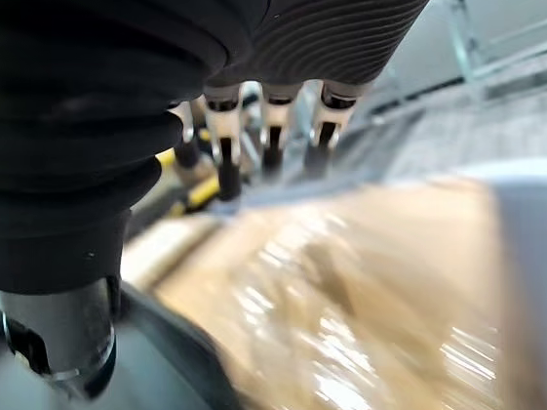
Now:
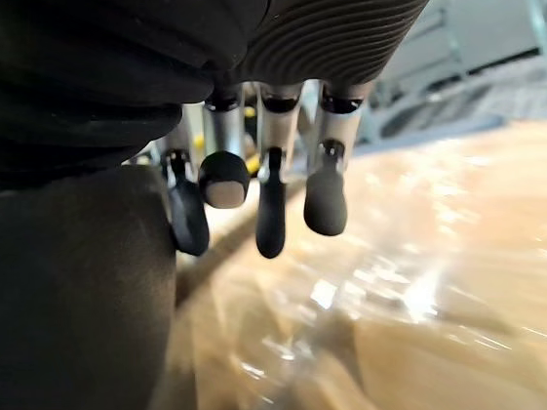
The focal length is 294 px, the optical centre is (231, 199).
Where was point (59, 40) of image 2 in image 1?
on the gripper
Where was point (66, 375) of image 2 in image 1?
on the gripper
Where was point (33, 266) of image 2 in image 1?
on the gripper
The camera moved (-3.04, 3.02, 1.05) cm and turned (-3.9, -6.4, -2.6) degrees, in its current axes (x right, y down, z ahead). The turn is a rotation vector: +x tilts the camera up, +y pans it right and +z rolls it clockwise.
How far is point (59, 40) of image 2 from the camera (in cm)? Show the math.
Match in image 1: it moves with the camera, so can't triangulate
Depth ≈ 4.4 cm
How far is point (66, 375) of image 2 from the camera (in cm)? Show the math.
Match in image 1: it moves with the camera, so can't triangulate
Depth ≈ 5.7 cm
